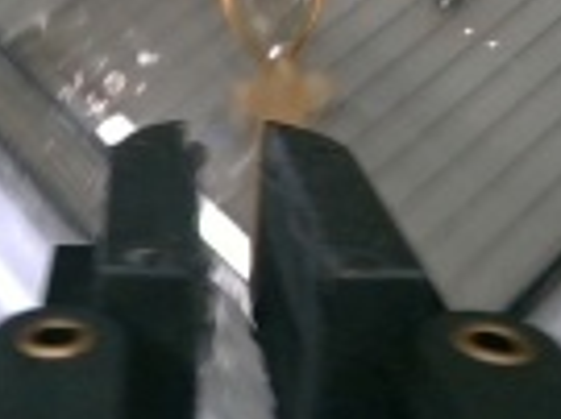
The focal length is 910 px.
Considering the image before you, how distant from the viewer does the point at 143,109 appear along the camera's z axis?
0.24m

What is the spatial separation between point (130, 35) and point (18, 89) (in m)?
0.10

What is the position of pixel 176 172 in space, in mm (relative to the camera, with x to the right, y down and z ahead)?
(-11, -4, 90)

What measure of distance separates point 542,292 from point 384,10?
5.53 inches

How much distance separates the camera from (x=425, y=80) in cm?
24.8

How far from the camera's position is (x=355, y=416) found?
7.8cm

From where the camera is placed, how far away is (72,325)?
69 mm

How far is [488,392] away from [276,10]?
0.664ft

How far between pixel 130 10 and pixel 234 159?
5.9 centimetres

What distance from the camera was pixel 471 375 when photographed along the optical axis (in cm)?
6.9

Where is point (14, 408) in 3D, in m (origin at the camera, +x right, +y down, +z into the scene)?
(-0.018, 0.013, 0.060)

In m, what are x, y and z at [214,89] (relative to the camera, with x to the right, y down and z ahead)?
(-0.018, -0.032, 0.242)

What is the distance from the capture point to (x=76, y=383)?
0.06 meters

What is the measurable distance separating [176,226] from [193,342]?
0.01 meters

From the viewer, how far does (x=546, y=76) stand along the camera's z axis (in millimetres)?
251

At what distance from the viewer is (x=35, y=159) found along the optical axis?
18.9cm

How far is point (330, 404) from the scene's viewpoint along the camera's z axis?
0.08m
